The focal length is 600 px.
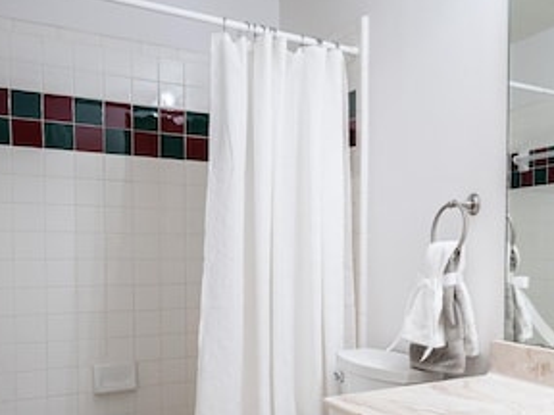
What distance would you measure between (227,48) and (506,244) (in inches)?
43.0

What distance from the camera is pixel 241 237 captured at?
1.98 m

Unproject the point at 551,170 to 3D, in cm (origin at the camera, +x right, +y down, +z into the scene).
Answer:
(72, -10, 149)

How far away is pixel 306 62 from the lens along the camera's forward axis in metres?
2.16

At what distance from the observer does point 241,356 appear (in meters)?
1.96

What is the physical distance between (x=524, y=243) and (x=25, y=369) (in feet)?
6.65

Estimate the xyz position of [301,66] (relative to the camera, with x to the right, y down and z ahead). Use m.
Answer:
(0.10, -0.48, 2.16)

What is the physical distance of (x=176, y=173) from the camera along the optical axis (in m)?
2.88

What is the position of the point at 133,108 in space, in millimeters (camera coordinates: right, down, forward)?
(-583, -410, 2835)

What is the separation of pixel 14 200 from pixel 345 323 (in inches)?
55.4

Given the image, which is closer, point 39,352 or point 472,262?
point 472,262

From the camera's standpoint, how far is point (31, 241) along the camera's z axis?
8.69ft

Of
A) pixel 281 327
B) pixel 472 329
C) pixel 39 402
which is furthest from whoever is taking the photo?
pixel 39 402

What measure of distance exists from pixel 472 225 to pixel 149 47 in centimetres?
175

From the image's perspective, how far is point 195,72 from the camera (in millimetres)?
2943

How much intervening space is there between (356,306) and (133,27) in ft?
5.12

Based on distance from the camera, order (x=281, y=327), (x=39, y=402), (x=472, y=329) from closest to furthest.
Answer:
(x=472, y=329)
(x=281, y=327)
(x=39, y=402)

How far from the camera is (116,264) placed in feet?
9.02

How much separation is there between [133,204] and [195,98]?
0.56 metres

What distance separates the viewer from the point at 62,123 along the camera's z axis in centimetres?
273

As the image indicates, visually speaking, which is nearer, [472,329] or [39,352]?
[472,329]

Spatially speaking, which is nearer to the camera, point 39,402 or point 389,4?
point 389,4

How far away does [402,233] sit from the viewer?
2046 mm
